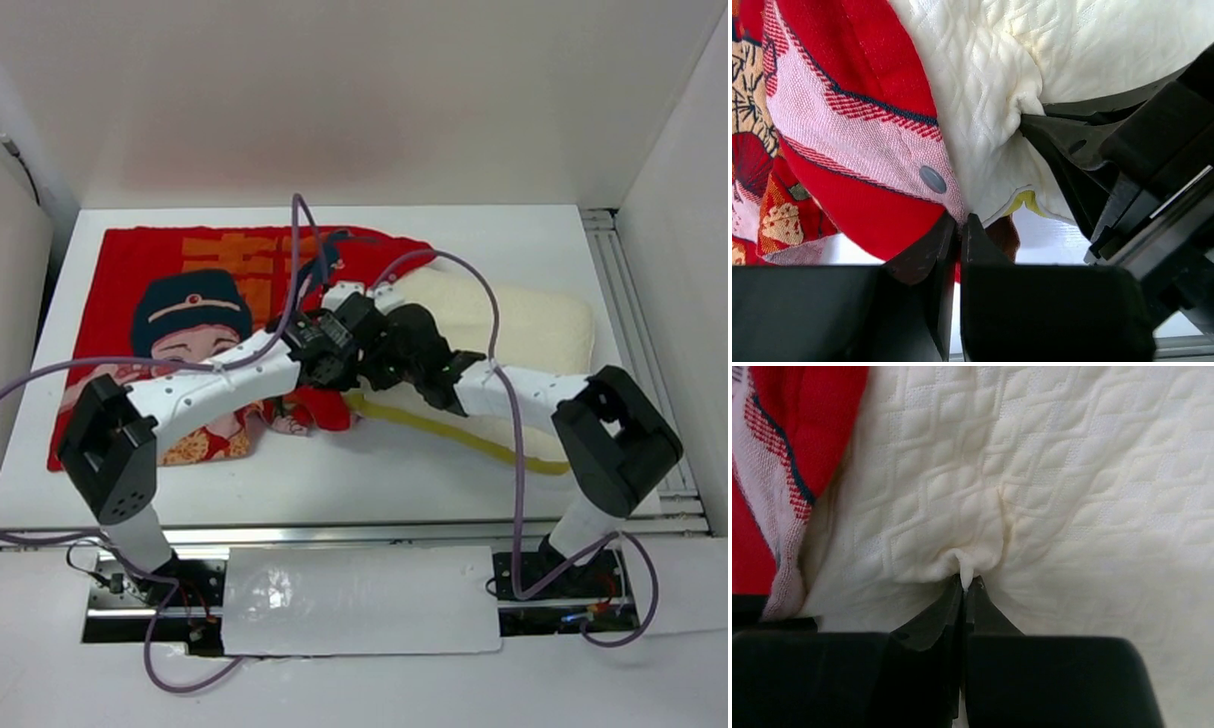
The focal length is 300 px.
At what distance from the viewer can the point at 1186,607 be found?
0.396 ft

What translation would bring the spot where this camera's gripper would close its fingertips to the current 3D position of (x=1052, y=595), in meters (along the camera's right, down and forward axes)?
(0.039, 0.004, -0.014)

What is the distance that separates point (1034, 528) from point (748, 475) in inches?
4.38

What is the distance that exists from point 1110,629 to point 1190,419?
0.092 meters

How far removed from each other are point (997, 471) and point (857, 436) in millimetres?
56

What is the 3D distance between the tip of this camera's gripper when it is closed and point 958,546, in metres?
0.028

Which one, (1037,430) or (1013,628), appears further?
(1037,430)

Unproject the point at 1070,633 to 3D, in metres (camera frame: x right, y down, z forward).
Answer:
(0.042, 0.041, 0.137)

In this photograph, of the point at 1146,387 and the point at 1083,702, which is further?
the point at 1146,387

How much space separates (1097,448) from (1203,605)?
0.078m

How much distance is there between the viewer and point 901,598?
0.432 ft

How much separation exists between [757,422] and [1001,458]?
0.087m

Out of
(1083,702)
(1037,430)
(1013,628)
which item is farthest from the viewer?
(1037,430)

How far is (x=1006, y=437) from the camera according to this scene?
0.121 metres

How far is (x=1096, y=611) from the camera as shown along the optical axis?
130 mm

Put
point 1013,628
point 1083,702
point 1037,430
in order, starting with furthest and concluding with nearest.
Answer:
point 1037,430
point 1013,628
point 1083,702

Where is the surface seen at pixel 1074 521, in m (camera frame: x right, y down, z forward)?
(0.040, -0.010, 0.126)

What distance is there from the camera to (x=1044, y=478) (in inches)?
4.84

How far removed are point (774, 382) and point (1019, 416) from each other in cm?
8.4

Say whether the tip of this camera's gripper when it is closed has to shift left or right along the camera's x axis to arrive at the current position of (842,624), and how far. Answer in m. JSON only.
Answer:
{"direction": "left", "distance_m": 0.054}

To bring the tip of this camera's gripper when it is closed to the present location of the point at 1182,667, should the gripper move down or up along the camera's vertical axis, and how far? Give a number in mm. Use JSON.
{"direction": "down", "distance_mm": 32}

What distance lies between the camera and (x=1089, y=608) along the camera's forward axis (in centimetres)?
13.1

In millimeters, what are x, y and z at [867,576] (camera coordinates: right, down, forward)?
(-44, 12, 115)

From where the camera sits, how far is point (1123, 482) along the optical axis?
11.9 centimetres

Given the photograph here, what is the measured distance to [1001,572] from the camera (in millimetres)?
139

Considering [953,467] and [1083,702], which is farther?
[953,467]

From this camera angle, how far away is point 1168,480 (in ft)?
0.384
